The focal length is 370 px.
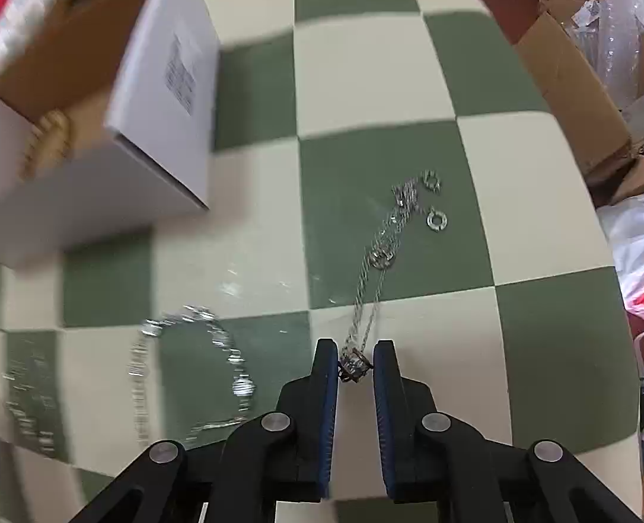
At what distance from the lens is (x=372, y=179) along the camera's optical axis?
0.147 metres

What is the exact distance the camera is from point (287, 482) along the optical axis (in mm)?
62

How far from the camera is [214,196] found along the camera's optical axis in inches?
6.26

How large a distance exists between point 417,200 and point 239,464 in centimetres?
11.6

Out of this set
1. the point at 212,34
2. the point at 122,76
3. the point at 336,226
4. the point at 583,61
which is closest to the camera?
the point at 122,76

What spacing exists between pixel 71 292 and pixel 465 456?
0.642 feet

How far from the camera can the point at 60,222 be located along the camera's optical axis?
145 mm

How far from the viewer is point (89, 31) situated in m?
0.150

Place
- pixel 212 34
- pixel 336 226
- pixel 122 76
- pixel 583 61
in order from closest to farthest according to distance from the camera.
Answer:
pixel 122 76 → pixel 336 226 → pixel 212 34 → pixel 583 61

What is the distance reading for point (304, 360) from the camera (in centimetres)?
13.6

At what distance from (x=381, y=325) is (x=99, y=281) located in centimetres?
13.9

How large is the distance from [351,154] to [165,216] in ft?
0.293

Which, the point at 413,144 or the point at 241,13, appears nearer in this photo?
the point at 413,144

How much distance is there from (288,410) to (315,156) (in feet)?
0.355

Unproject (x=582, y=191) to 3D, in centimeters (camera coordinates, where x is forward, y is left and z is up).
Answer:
(13.0, -11.4, 3.1)

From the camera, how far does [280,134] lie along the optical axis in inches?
6.30

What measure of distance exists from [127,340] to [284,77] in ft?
0.487

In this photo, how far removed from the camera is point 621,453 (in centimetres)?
10.1

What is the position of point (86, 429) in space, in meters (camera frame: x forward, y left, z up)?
(0.146, 0.124, -0.086)

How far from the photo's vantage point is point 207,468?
0.212ft

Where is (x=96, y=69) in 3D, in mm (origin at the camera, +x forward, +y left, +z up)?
(179, 149, 122)

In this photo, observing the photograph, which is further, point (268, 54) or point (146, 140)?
point (268, 54)

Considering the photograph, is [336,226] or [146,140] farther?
[336,226]
